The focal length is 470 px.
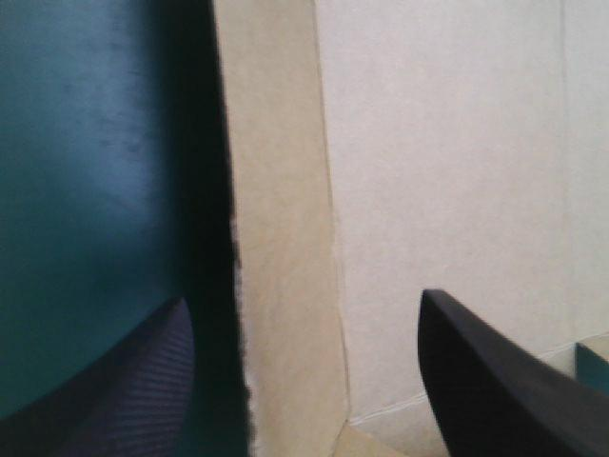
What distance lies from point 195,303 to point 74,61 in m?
0.108

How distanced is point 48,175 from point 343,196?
12.9 cm

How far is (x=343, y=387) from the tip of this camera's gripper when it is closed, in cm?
13.9

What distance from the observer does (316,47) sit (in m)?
0.222

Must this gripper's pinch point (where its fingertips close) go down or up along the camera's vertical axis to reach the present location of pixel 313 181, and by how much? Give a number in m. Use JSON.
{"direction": "up", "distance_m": 0.043}

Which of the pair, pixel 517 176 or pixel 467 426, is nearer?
pixel 467 426

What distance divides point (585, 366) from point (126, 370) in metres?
0.323

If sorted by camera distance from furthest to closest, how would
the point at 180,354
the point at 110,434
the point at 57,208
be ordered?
the point at 57,208 > the point at 180,354 > the point at 110,434

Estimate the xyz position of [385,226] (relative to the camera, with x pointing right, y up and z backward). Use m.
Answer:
(0.045, -0.011, -0.246)

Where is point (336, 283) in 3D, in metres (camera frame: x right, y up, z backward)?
(0.018, -0.039, -0.236)

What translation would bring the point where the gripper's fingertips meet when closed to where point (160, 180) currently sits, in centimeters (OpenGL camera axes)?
(-6.0, 4.2, -7.5)

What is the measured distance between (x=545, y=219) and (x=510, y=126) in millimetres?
65

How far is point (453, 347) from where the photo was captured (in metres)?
0.096

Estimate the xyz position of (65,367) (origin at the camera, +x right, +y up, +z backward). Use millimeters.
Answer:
(-92, -63, -185)

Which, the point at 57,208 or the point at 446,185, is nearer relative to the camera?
the point at 57,208

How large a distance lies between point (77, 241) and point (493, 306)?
228 mm

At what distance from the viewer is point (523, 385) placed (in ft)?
0.245

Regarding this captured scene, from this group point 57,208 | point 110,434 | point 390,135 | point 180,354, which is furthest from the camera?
point 390,135

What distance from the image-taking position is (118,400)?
0.076 meters

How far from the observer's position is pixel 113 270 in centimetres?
19.0

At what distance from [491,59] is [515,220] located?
0.095m

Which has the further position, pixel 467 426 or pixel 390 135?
pixel 390 135

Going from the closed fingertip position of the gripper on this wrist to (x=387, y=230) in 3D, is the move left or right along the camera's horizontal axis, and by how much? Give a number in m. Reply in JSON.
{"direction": "right", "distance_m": 0.044}

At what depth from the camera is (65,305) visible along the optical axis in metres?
0.183

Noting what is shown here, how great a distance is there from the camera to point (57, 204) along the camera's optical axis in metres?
0.180

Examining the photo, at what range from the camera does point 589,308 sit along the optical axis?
317 mm

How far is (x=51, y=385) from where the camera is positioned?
183mm
